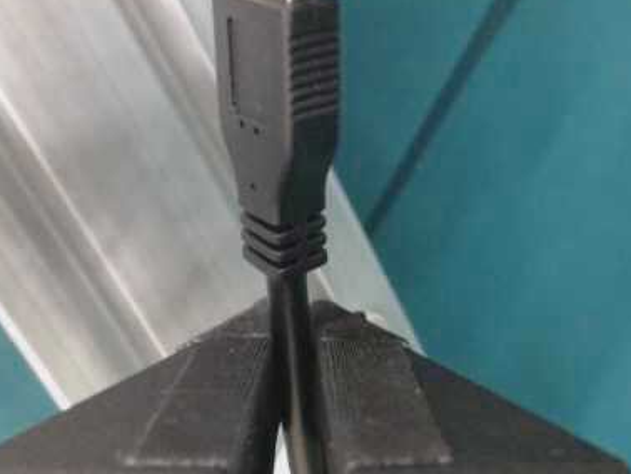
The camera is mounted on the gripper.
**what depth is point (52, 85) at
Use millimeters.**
171 millimeters

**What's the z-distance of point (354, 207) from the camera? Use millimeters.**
217 millimeters

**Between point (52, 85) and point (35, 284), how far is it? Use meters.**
0.033 meters

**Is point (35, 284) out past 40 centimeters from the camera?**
no

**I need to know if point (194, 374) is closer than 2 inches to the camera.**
no

